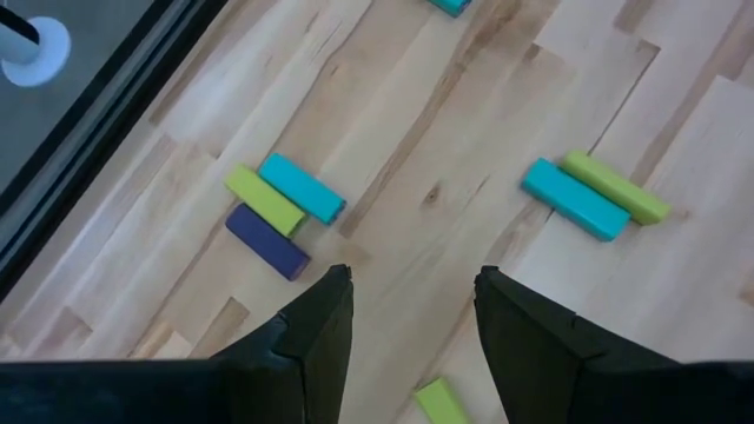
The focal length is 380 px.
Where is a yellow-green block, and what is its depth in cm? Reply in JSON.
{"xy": [648, 210], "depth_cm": 26.0}
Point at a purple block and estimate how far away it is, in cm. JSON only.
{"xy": [247, 225], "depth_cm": 31.5}
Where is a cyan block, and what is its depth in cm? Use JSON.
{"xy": [580, 204], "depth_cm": 27.5}
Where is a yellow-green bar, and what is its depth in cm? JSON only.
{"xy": [436, 398], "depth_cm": 27.1}
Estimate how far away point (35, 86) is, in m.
1.482
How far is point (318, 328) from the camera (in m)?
0.069
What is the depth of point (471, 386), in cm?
28.0
